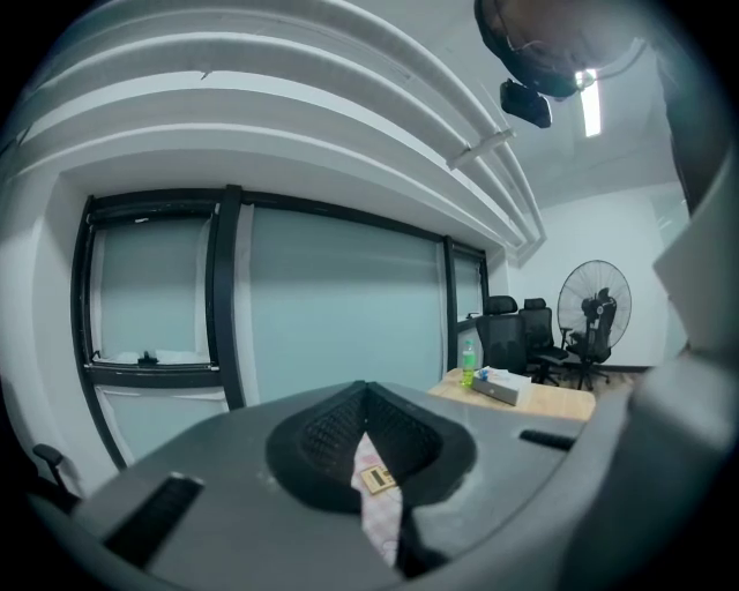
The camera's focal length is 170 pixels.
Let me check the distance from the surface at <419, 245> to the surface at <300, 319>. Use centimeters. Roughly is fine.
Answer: ~111cm
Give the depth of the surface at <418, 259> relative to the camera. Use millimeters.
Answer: The surface at <418, 259> sits about 1397mm away.
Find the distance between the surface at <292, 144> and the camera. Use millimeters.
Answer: Close to 553mm.
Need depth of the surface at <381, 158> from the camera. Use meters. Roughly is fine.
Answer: About 0.81m from the camera.
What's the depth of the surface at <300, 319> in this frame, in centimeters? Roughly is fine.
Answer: It's 88cm away.
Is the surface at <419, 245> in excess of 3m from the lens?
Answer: nope
